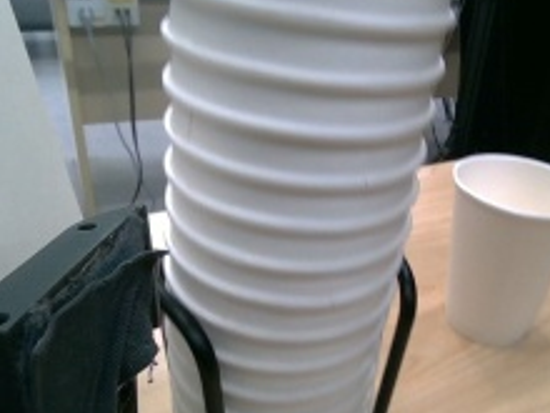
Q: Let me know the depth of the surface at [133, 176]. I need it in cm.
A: I'd say 185.7 centimetres.
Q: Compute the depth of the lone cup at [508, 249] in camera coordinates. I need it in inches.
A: Roughly 12.1 inches.
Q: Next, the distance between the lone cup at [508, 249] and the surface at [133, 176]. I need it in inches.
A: I get 65.5 inches.
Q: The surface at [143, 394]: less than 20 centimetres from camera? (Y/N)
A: N
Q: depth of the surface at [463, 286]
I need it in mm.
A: I'd estimate 346 millimetres.
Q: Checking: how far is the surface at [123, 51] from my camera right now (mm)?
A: 1505 millimetres.
